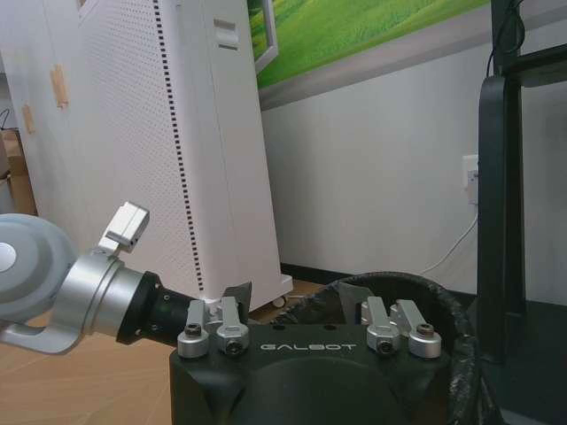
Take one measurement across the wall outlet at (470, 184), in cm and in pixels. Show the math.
Actual size ≈ 12.2 cm
Opposite edges: (470, 155), (470, 204)
Apparent size = 204 − 155 = 49 px
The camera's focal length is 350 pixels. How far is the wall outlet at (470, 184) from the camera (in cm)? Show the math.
Depth = focal length × actual size / apparent size = 350 × 12.2 / 49 = 87.1 cm
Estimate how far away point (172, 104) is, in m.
0.857
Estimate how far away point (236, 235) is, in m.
0.976
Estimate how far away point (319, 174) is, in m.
1.228
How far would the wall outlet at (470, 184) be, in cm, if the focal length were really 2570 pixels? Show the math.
Depth = focal length × actual size / apparent size = 2570 × 12.2 / 49 = 639.9 cm
